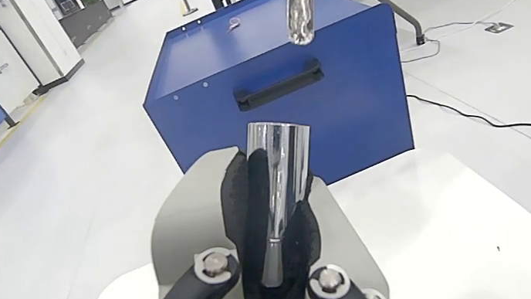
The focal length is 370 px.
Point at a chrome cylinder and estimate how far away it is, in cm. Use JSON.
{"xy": [283, 145], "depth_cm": 11.0}
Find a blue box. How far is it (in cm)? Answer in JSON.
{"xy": [231, 69], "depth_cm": 55.9}
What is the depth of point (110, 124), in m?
3.297
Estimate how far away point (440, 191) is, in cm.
51.0
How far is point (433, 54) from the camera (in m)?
2.279
